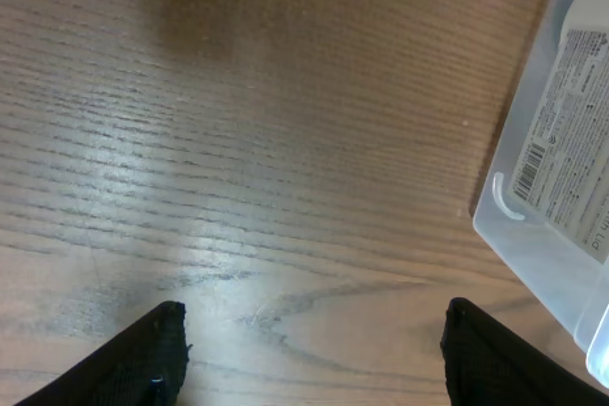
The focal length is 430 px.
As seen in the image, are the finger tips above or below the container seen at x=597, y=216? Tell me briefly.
The finger tips appear below the container seen at x=597, y=216 in the image.
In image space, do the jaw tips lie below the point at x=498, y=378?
No.
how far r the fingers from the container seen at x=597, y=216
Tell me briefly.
Distance from the claw tips to the container seen at x=597, y=216 is estimated at 110 mm.
